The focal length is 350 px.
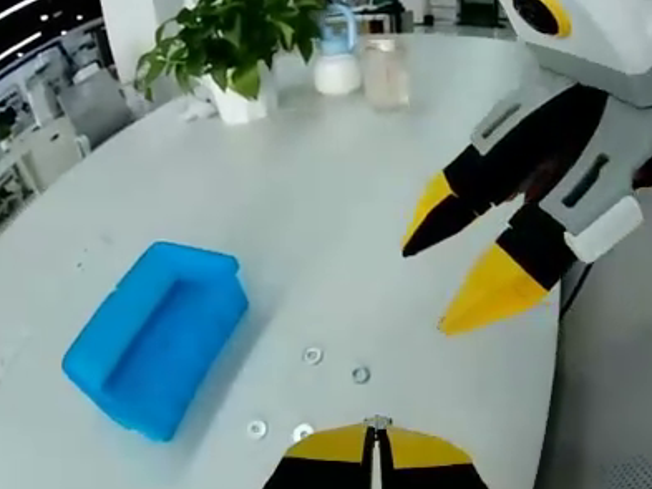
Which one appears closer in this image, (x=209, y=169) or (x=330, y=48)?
(x=209, y=169)

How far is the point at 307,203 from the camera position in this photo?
43.5 centimetres

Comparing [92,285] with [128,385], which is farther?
[92,285]

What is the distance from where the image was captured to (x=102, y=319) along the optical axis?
282 mm

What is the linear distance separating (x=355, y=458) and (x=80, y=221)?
678 millimetres

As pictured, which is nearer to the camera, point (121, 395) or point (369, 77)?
point (121, 395)

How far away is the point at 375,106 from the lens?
0.63 meters

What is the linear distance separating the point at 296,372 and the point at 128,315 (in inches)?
7.26

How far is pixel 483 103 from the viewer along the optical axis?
61.0 centimetres

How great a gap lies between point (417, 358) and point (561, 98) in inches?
8.14

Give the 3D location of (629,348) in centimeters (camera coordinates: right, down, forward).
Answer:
(24.7, 8.7, 20.0)

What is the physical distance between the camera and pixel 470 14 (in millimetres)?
4912

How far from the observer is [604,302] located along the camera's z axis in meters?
0.24

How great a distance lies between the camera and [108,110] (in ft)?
6.58

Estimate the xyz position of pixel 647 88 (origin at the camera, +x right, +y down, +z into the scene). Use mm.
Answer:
(108, -57, 74)

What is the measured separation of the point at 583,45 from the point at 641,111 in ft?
0.11

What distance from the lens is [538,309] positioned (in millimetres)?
259
